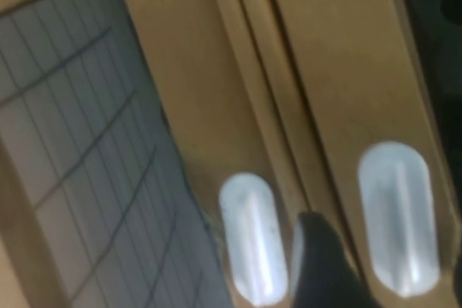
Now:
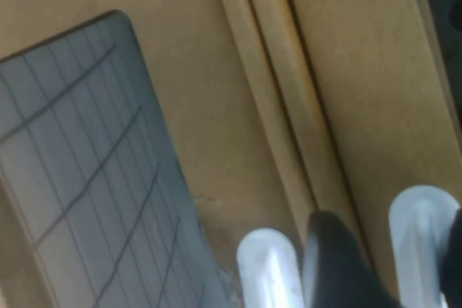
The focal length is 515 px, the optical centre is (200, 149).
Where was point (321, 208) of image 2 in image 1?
[294, 152]
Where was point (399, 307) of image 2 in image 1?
on the gripper
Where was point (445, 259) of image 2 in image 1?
moved
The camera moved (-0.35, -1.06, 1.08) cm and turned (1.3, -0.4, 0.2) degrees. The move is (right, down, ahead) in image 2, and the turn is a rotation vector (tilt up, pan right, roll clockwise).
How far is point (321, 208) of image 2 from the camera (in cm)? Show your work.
Match in image 1: (294, 152)
Lens distortion: small
With the camera's turn undone = (294, 152) rotated by (-1.3, 0.4, -0.2) degrees = (298, 163)
Disparity in y = 163 - 208 = -45 px
Pixels from centre = 163 - 149 = 14 px
Depth = (focal length * move down - pixels from centre * move ahead) / disparity = (515 * (-1.06) - 14 * 1.08) / (-45) = (-545.9 - 15.12) / (-45) = -561.02 / (-45) = 12.5 cm
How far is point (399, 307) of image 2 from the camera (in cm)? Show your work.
Match in image 1: it moves with the camera, so can't triangulate
Depth by eye ≈ 7.6 cm
